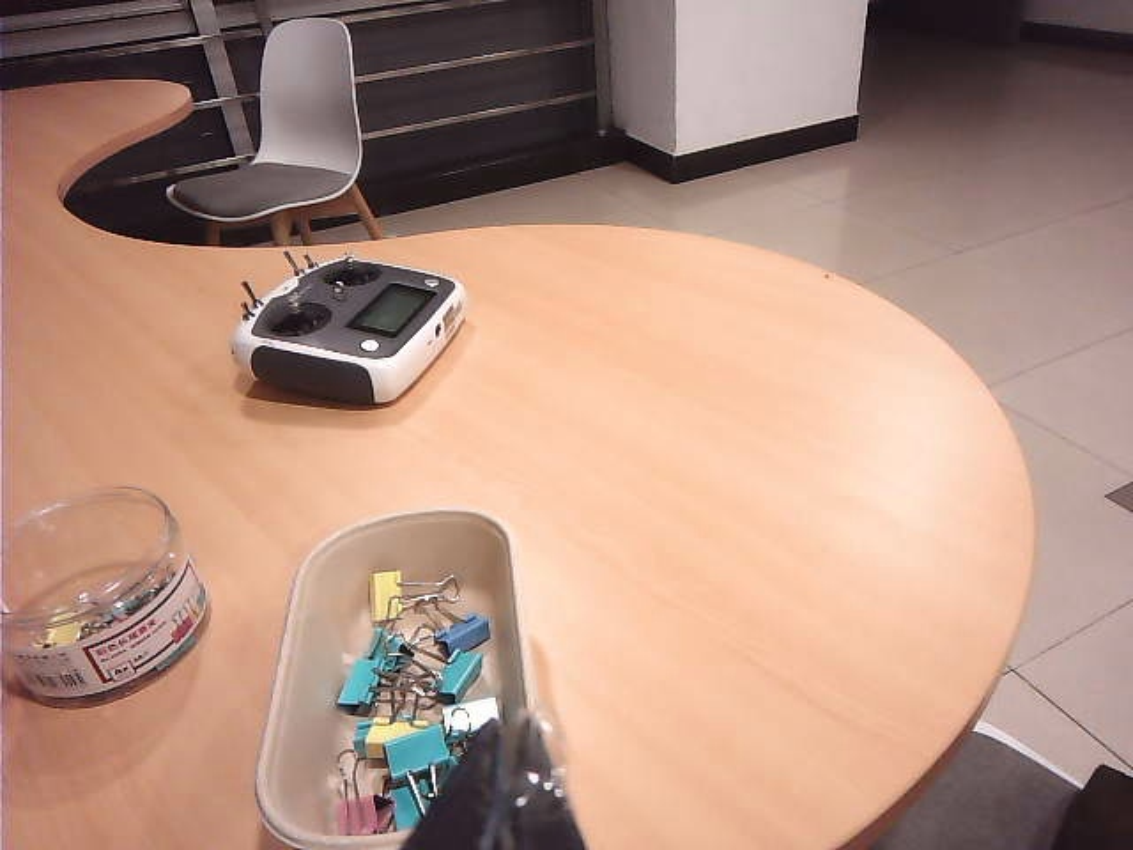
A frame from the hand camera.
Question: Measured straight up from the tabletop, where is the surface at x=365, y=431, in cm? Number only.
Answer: 0.0

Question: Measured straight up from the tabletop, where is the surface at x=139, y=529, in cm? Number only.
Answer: 5.2

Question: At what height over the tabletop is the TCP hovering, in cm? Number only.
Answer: 25.5

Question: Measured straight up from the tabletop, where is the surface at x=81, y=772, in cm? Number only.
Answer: 0.0

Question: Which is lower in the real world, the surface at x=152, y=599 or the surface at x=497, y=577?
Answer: surface at x=497, y=577

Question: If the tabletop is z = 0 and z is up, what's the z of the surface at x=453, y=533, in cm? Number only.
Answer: 4.0

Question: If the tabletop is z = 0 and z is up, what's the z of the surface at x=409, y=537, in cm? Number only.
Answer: 4.0

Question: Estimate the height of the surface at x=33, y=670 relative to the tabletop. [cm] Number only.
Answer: 2.9

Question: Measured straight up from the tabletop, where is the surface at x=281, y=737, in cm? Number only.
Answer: 4.3

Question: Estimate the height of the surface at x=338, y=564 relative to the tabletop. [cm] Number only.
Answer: 4.0

